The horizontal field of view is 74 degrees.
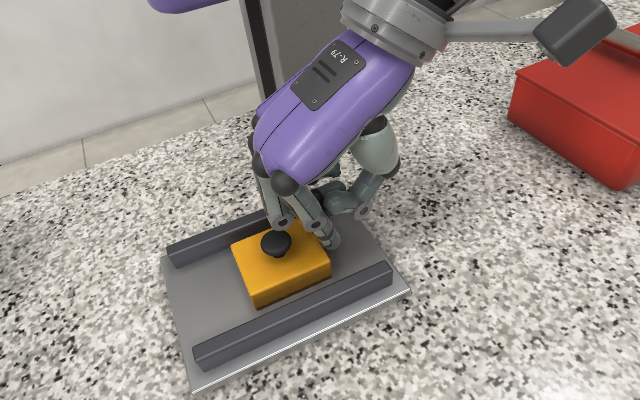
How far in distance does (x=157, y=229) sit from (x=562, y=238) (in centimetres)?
33.1

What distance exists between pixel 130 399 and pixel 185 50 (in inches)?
78.16

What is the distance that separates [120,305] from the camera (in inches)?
12.72

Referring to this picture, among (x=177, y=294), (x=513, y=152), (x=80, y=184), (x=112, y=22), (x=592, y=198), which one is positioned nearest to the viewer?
(x=177, y=294)

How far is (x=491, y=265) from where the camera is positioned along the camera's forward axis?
31.6cm

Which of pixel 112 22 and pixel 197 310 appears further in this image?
pixel 112 22

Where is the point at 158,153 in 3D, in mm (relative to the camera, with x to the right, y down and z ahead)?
(-170, -49, 450)

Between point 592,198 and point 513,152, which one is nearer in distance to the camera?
point 592,198

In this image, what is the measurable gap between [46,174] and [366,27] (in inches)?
81.24

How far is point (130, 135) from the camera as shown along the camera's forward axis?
202.7cm

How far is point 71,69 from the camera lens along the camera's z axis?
1840 millimetres

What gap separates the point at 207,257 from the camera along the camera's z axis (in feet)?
1.105

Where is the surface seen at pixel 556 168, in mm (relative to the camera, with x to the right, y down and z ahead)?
(210, -28, 379)

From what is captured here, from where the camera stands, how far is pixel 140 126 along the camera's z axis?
2072 millimetres

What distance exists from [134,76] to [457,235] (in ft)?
6.535

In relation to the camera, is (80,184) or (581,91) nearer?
(581,91)

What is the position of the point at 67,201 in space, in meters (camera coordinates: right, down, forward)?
(-0.243, 0.001, 0.411)

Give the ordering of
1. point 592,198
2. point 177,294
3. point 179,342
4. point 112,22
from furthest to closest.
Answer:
point 112,22
point 592,198
point 177,294
point 179,342

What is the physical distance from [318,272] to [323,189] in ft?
0.193

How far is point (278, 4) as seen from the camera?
90.4cm

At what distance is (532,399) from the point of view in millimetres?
250

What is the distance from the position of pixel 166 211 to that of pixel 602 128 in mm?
373

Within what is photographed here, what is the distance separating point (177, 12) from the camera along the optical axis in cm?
75.5
